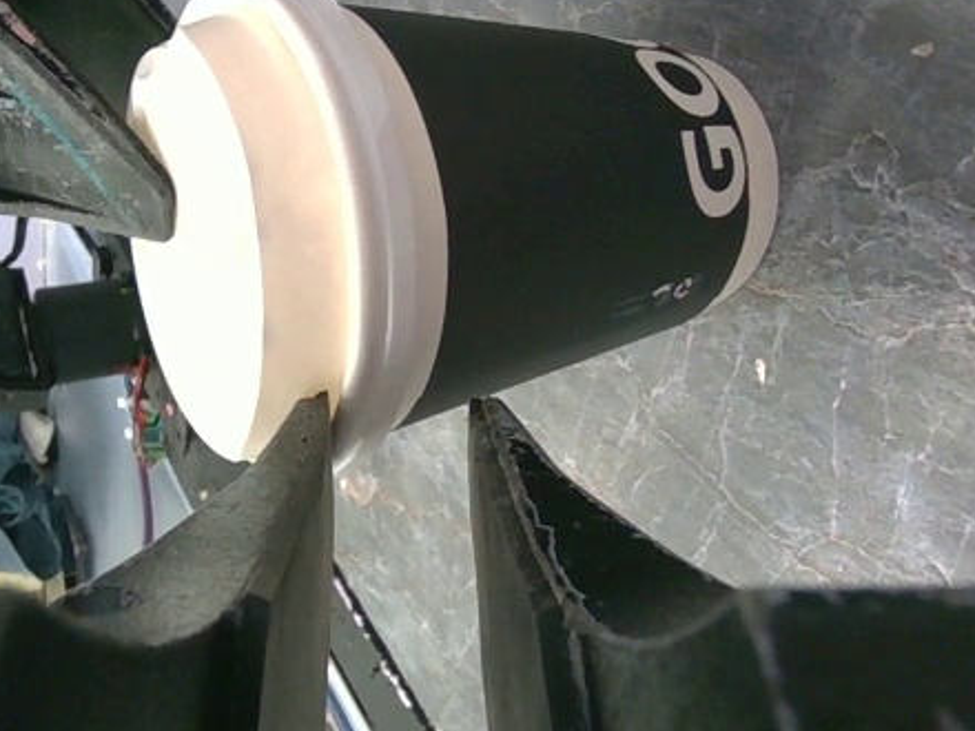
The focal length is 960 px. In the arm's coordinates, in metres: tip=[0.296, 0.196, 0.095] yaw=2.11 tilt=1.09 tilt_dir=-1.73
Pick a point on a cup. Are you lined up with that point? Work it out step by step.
Cup: pixel (481, 189)
Where the gripper would land if it went straight down: (429, 411)
Gap right in the image ≈ 0.001 m
Gap up in the image ≈ 0.034 m
Image right, in the arm's axes = (cos(yaw), sin(yaw)) = (cos(2.11), sin(2.11)) = (-0.513, 0.858)
Image up, in the arm's axes = (-sin(yaw), cos(yaw)) = (-0.858, -0.513)
Move = gap right × image right + gap up × image up = 0.001 × (-0.513, 0.858) + 0.034 × (-0.858, -0.513) = (-0.030, -0.017) m
Goal = tip + move = (0.296, 0.196) + (-0.030, -0.017) = (0.266, 0.179) m
Length of the move = √((-0.030)² + (-0.017)²) = 0.034 m
Lined up (within 0.02 m)? 0.034 ≥ 0.02, so no
